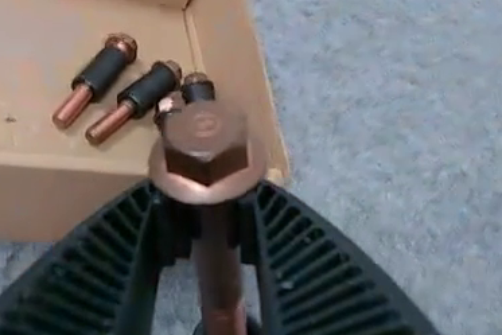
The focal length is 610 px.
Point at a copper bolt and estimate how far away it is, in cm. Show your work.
Position in the image: (119, 117)
Edges: (87, 141), (134, 104)
Size in pixels = sqrt((134 - 87)^2 + (141 - 104)^2) = 60 px
Real size: about 3.4 cm
Depth = focal length * real size / size in pixels = 610 * 3.4 / 60 = 34.6 cm
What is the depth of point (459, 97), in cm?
48.9
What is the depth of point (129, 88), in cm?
35.7
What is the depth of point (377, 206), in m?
0.379
